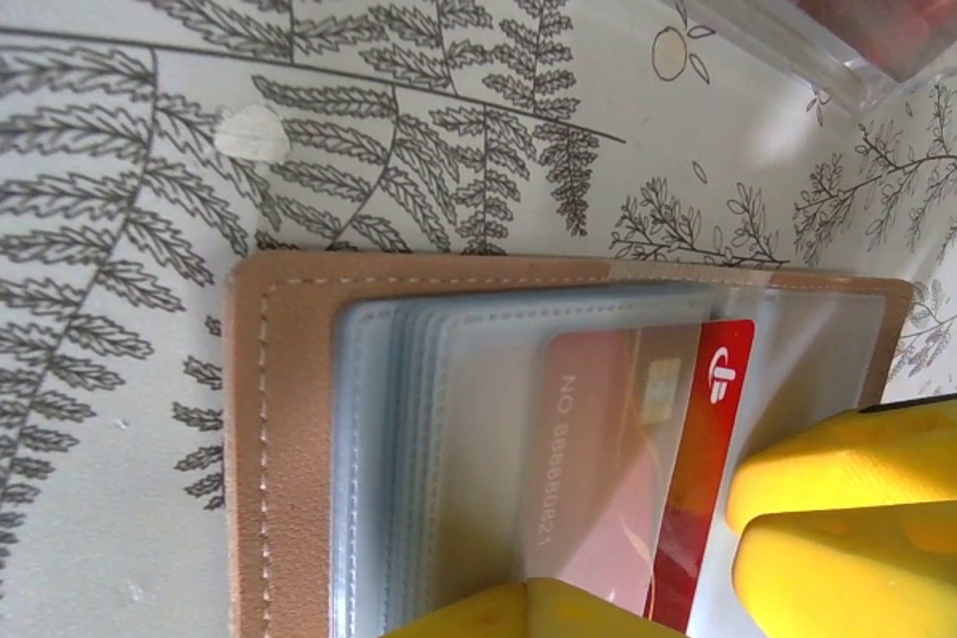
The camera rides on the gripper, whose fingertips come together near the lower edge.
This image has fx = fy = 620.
**Question:** Move the jaws to point at the red credit card near 726,342: how far each way? Give it in centimetres.
**Answer:** right 3.5 centimetres and up 3.1 centimetres

**Question:** Where do I need to move, side to side and up and down, to be pointing at the tan card holder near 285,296? Give it in centimetres.
**Answer:** left 2.8 centimetres and up 5.0 centimetres

**Question:** What is the lateral distance, with direction, from the gripper tips to the wallet near 321,326? Give it in centimetres.
**Answer:** left 2.4 centimetres

**Question:** Guess how far the red credit card near 726,342 is from the lens. Give it in centimetres.
**Answer:** 10.9 centimetres

